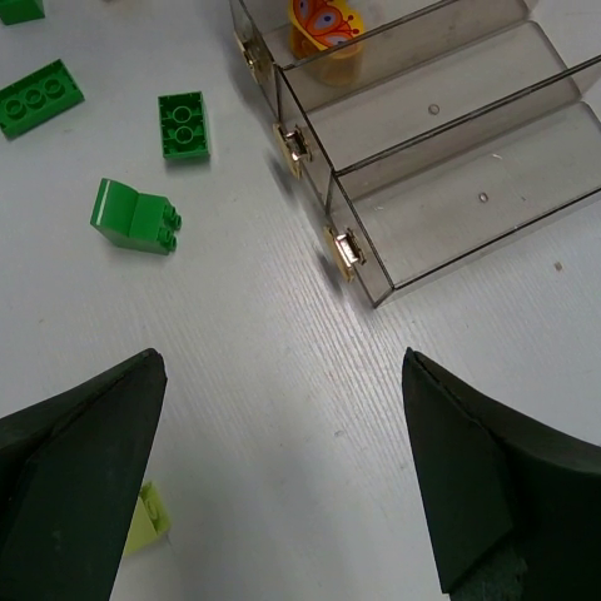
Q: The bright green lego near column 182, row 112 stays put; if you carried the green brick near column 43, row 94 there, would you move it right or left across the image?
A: right
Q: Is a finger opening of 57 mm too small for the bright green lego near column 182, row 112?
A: no
